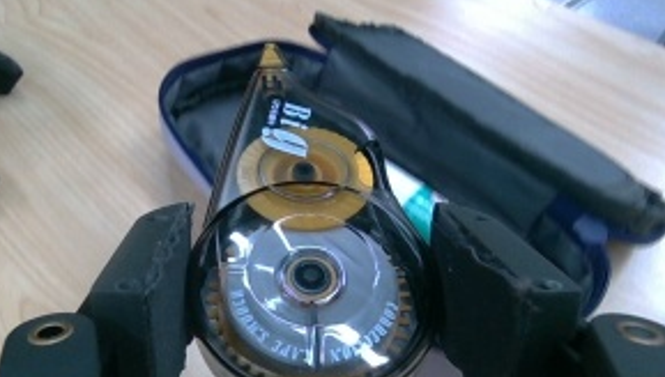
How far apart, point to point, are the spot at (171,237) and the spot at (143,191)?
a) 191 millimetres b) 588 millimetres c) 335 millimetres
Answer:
a
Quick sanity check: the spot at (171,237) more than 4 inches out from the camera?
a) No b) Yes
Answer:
a
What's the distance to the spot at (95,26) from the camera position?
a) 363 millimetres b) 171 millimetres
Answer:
a
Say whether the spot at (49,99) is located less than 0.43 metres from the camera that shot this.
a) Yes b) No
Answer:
a
